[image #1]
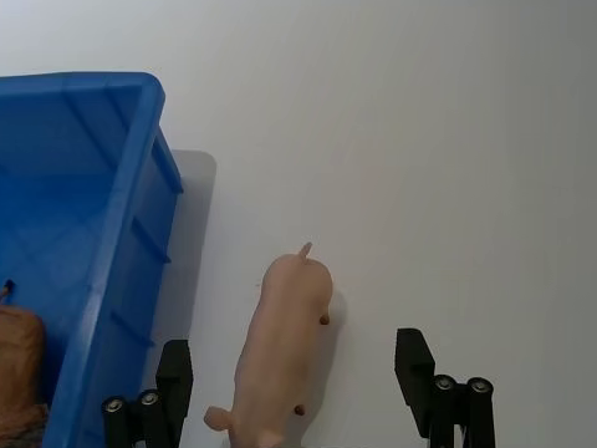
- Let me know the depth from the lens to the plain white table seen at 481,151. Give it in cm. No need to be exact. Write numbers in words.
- thirty centimetres
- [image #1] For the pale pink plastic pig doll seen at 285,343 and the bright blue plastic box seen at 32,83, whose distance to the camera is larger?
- the bright blue plastic box
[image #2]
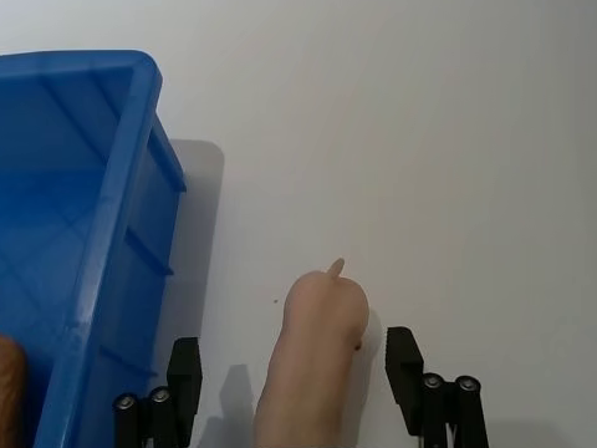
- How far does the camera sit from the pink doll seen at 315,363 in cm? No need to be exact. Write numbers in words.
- sixteen centimetres
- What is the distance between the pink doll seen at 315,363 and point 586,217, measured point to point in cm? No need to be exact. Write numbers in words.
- fifteen centimetres
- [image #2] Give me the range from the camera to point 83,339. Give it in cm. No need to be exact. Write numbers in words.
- fifteen centimetres
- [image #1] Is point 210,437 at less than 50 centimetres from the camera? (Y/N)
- Y
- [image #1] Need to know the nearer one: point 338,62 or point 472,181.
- point 472,181
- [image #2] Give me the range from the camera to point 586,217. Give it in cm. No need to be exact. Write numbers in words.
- twenty-three centimetres
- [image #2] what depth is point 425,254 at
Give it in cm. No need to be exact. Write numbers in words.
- twenty-three centimetres
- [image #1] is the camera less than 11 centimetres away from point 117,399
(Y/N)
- N
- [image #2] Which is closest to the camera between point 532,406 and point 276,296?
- point 532,406
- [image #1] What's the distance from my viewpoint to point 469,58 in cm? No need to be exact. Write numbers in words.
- thirty-four centimetres
